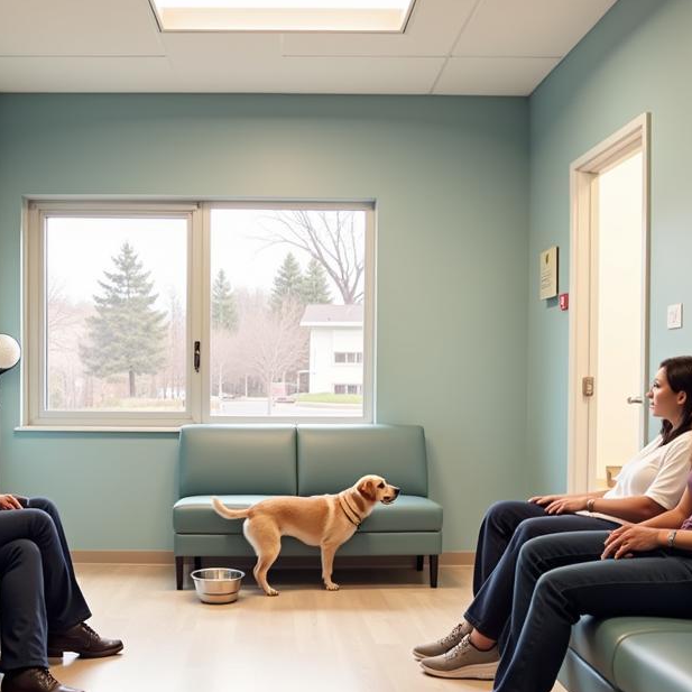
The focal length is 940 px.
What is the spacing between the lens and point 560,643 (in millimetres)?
2339

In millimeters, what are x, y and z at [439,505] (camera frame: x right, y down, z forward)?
(492, 847, 4955)

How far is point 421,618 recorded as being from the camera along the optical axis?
13.2ft

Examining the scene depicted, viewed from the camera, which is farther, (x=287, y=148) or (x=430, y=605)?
(x=287, y=148)

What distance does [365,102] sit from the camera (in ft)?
17.6

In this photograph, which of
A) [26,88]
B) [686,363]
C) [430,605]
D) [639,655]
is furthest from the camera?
[26,88]

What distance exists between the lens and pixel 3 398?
16.7ft

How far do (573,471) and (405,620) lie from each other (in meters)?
1.13

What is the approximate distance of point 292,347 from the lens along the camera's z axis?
5457mm

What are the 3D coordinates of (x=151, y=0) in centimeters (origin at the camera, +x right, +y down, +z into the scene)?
(-81, -143, 398)

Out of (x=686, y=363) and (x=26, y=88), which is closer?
(x=686, y=363)

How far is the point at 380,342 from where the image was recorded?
5318mm

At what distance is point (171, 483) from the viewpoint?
5.16 m

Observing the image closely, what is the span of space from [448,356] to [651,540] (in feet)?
9.67

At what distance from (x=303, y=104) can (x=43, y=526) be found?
3.09m

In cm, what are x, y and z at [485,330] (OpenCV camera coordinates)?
(78, -8, 538)

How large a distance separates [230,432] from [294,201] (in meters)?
1.38

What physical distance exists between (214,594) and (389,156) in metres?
2.62

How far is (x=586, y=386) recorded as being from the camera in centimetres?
453

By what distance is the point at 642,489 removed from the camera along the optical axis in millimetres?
2964

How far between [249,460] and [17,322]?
5.01 feet

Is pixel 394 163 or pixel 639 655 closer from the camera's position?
pixel 639 655

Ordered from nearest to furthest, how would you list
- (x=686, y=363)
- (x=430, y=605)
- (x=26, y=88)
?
1. (x=686, y=363)
2. (x=430, y=605)
3. (x=26, y=88)
